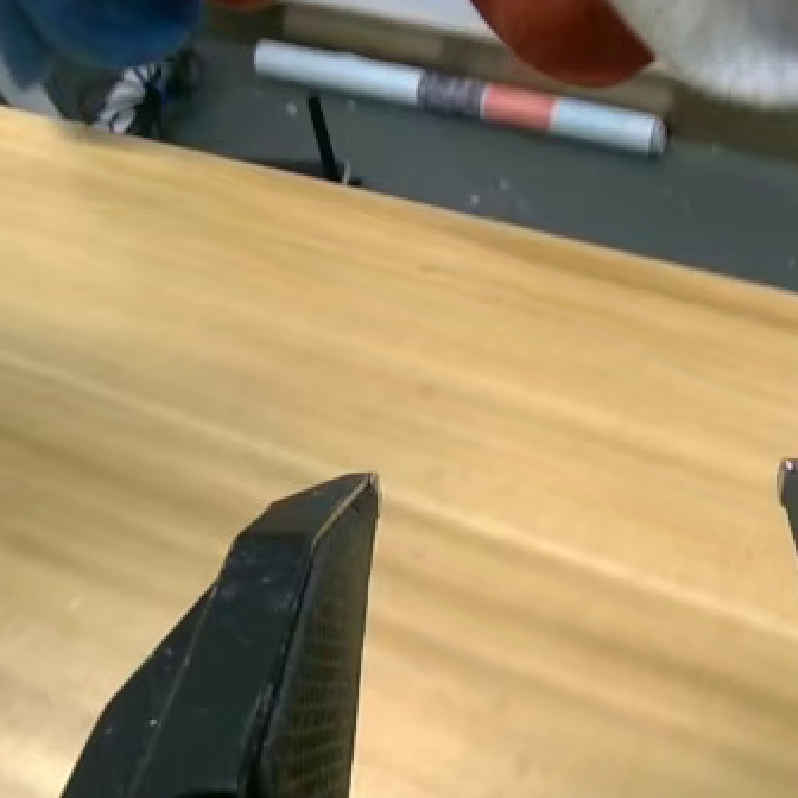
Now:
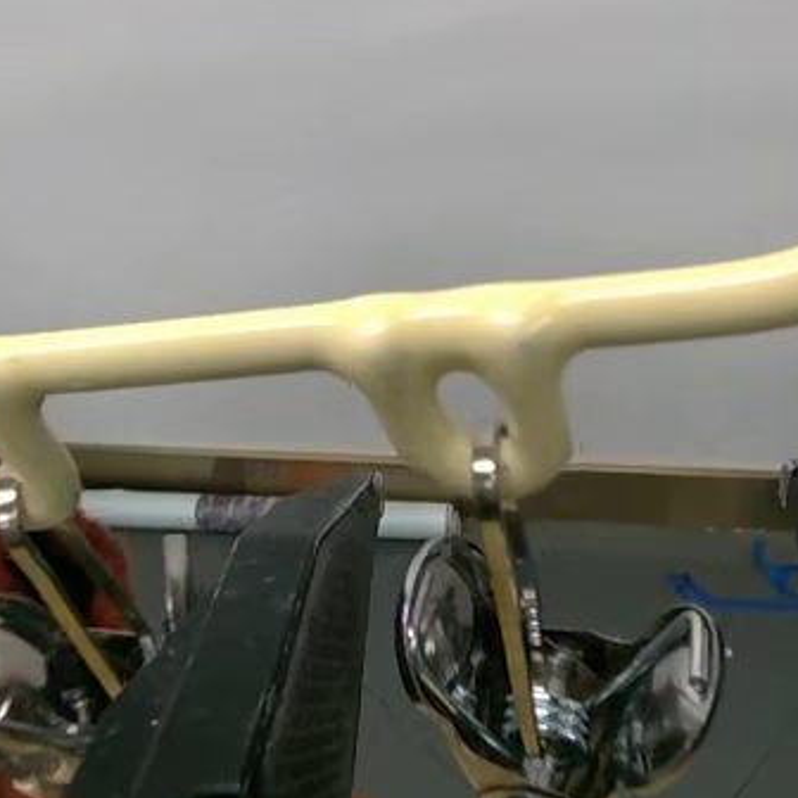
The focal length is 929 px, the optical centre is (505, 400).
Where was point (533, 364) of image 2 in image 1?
moved
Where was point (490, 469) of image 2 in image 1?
moved
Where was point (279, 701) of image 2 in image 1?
on the gripper
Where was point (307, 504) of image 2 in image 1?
on the gripper
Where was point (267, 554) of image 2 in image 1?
on the gripper
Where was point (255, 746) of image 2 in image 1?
on the gripper
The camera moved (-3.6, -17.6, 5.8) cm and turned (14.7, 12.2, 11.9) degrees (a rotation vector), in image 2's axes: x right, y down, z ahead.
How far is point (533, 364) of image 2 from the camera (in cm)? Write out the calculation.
Match in image 1: it moved, so can't triangulate
Estimated depth ≈ 9.9 cm
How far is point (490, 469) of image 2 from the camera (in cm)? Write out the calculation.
Match in image 1: it moved, so can't triangulate
Estimated depth ≈ 10.6 cm
